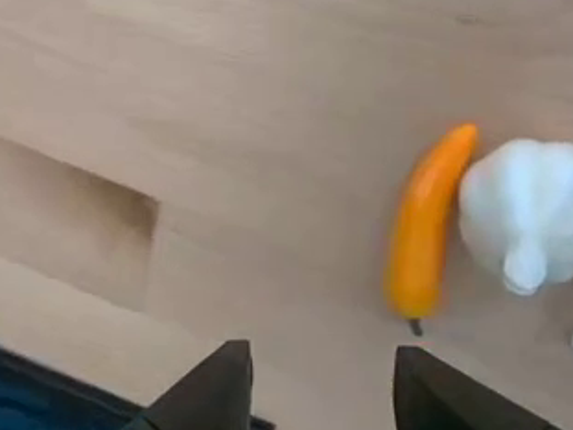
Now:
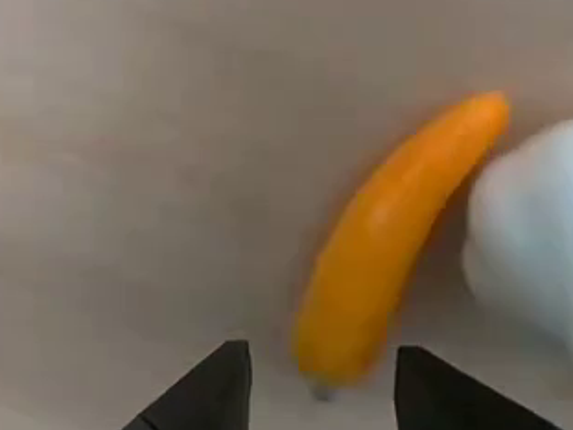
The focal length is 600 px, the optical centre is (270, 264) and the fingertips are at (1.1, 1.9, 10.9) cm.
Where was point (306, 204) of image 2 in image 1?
[375, 195]
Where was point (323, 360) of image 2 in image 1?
[404, 304]
